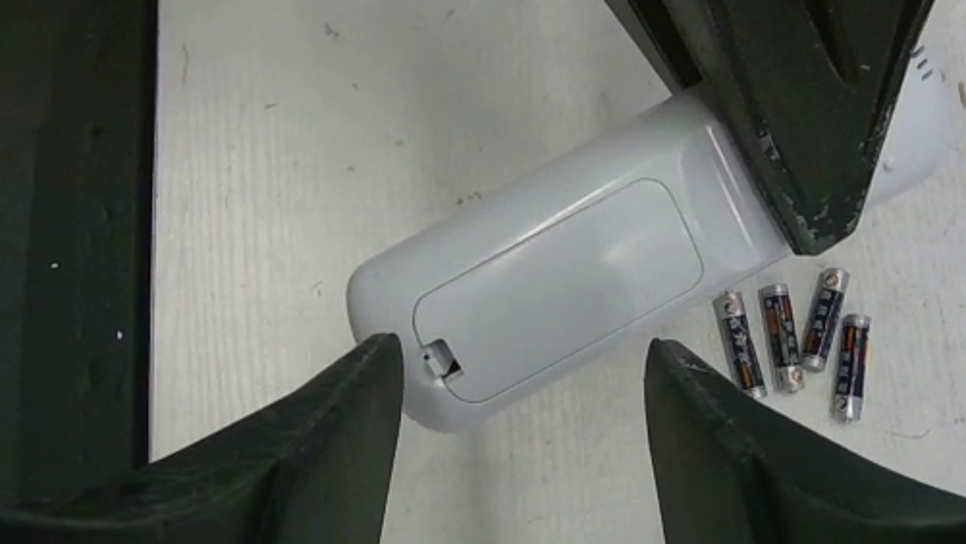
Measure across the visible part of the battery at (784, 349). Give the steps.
True size ≈ 4.2 cm
Edge pixels: (773, 287), (792, 393)
Size in pixels = √((792 - 773)² + (393 - 287)²) = 108 px
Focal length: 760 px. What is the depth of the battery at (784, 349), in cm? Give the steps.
Distance from the camera = focal length · true size / size in pixels = 760 · 4.2 / 108 = 29.6 cm
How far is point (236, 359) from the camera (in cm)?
27.4
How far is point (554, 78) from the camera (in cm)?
31.5
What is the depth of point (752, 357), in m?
0.295
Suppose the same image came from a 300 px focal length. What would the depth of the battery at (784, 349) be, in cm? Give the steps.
Distance from the camera = focal length · true size / size in pixels = 300 · 4.2 / 108 = 11.7 cm
